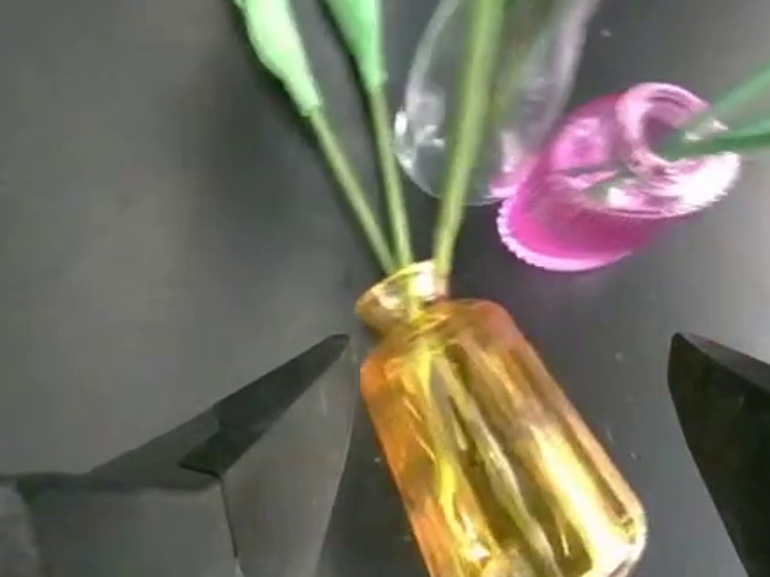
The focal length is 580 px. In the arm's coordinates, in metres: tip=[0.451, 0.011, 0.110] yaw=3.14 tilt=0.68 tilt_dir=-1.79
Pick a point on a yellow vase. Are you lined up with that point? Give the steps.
Yellow vase: pixel (486, 445)
Going straight down, the gripper lands at: (474, 385)
Offset right in the picture ≈ 0.003 m
Offset up in the picture ≈ -0.016 m
Picture right, in the arm's axes = (cos(yaw), sin(yaw)) = (cos(3.14), sin(3.14)) = (-1.000, 0.002)
Picture up, in the arm's axes = (-sin(yaw), cos(yaw)) = (-0.002, -1.000)
Move = offset right · picture right + offset up · picture up = 0.003 · (-1.000, 0.002) + (-0.016) · (-0.002, -1.000) = (-0.003, 0.016) m
Target = tip + move = (0.451, 0.011) + (-0.003, 0.016) = (0.448, 0.027) m
Distance to move = √((-0.003)² + 0.016²) = 0.016 m
Lined up (within 0.02 m)? 0.016 < 0.02, so yes
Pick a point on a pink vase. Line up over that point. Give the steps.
Pink vase: pixel (611, 180)
Going straight down, the gripper lands at: (474, 385)
Offset right in the picture ≈ 0.040 m
Offset up in the picture ≈ 0.060 m
Picture right, in the arm's axes = (cos(yaw), sin(yaw)) = (cos(3.14), sin(3.14)) = (-1.000, 0.002)
Picture up, in the arm's axes = (-sin(yaw), cos(yaw)) = (-0.002, -1.000)
Move = offset right · picture right + offset up · picture up = 0.040 · (-1.000, 0.002) + 0.060 · (-0.002, -1.000) = (-0.040, -0.060) m
Target = tip + move = (0.451, 0.011) + (-0.040, -0.060) = (0.411, -0.049) m
Distance to move = √((-0.040)² + (-0.060)²) = 0.072 m
Lined up before moving (within 0.02 m)? 0.072 ≥ 0.02, so no
